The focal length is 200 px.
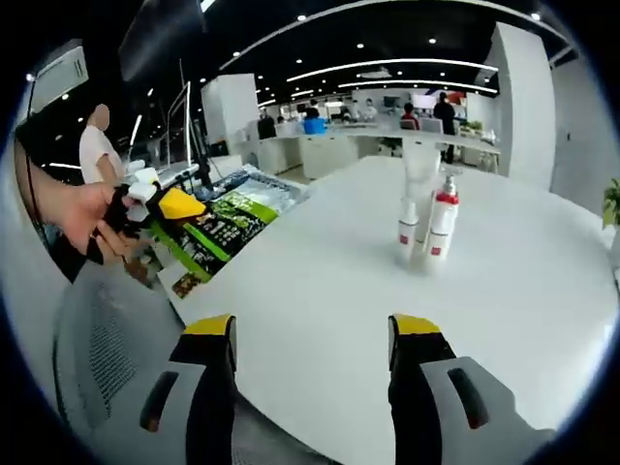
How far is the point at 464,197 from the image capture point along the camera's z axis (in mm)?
524

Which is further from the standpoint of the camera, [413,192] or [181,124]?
[181,124]

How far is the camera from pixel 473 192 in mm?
549

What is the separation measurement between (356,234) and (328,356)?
270mm

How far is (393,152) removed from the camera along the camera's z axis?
3383mm

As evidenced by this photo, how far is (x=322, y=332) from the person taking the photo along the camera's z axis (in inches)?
9.56

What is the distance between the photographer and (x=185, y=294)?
0.322 metres

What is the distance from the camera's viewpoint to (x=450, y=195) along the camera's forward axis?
0.244m

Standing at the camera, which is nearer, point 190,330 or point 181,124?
point 190,330

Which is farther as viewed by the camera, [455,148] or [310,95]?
[310,95]

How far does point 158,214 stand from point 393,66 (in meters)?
6.276

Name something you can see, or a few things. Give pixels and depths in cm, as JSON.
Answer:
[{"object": "red-capped pump bottle", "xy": [443, 225], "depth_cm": 24.3}, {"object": "slimmer white bottle", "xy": [409, 231], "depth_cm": 28.7}]

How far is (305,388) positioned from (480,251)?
0.395 m

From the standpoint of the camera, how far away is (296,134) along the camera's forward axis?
10.412ft

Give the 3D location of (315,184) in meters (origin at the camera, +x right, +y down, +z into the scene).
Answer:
(0.013, -0.163, 0.751)

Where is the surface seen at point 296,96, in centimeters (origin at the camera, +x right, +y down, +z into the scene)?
(-43.6, -389.8, 514.5)

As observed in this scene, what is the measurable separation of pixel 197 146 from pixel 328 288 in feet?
2.090

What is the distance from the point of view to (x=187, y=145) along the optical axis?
42.8 centimetres
